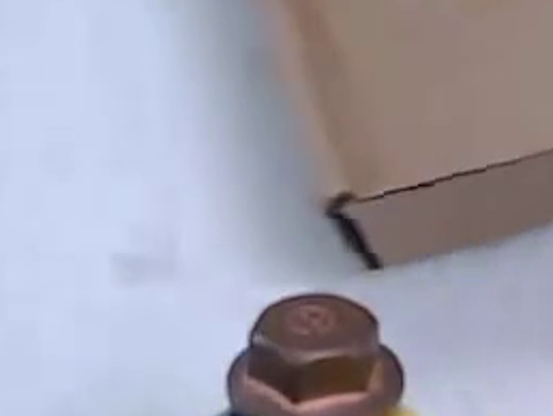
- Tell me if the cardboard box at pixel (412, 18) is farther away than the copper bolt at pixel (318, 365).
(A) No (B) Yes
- B
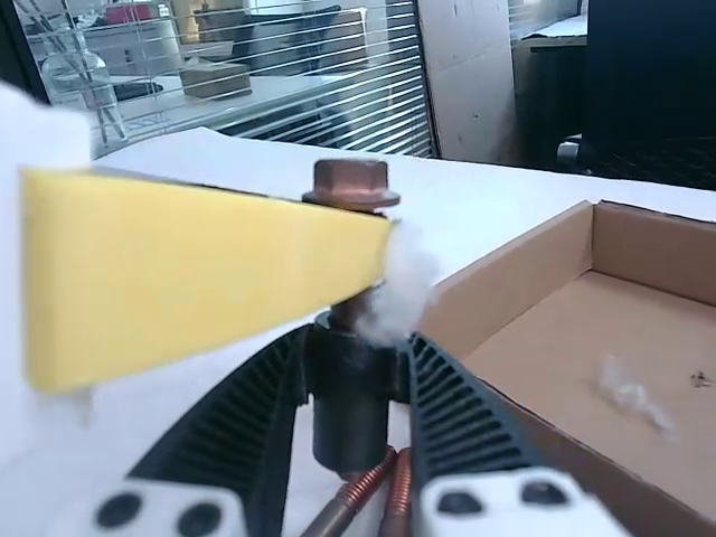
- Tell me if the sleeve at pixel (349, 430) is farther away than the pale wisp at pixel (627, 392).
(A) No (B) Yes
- A
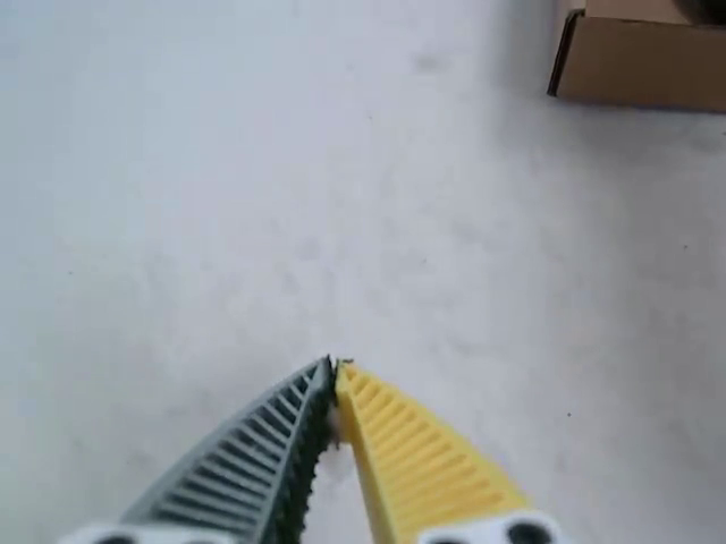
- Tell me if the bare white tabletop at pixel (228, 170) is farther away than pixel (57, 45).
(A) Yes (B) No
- B
